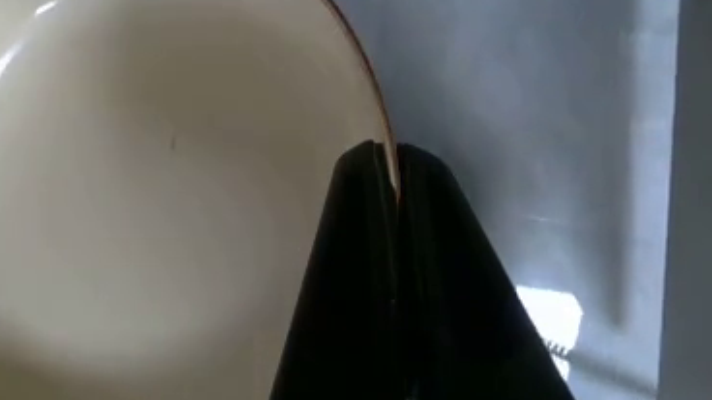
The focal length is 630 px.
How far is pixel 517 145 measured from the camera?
0.668 m

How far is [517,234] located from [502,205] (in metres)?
0.037

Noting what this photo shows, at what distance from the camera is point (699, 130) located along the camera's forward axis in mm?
492

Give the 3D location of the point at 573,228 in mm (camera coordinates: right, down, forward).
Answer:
(232, 31, 684)

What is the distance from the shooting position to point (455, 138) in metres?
0.673

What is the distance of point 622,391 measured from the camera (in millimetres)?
728

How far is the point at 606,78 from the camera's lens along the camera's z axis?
641 mm

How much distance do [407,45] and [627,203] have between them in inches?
11.26

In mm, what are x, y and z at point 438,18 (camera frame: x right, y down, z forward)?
(83, -186, 644)

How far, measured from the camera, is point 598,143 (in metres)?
0.659

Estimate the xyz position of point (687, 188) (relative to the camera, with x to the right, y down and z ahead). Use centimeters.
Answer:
(26.9, -1.0, 51.8)

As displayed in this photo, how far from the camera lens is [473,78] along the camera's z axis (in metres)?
0.656

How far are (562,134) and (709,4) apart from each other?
0.206m

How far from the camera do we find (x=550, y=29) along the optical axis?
0.634m

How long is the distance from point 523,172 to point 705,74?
0.221 m

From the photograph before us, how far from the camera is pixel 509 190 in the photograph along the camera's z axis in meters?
0.681
